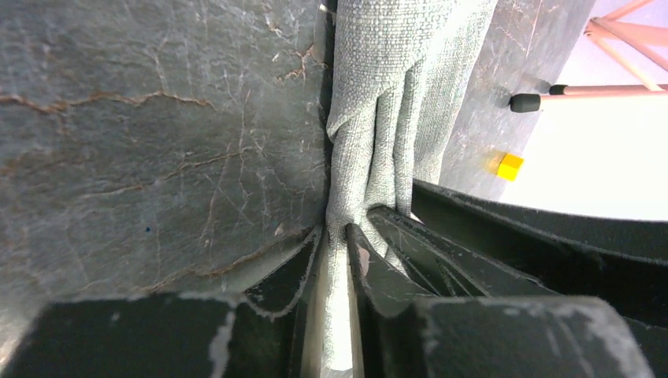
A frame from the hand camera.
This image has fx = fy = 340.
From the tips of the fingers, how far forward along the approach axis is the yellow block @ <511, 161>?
Around 251 millimeters.

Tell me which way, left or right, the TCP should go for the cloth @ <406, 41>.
Right.

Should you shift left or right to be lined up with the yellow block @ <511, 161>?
Right.

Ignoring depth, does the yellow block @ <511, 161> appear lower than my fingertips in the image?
No.

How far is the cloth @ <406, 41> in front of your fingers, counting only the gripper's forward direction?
Around 21 millimeters.

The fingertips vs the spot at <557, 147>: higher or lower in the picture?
Lower.

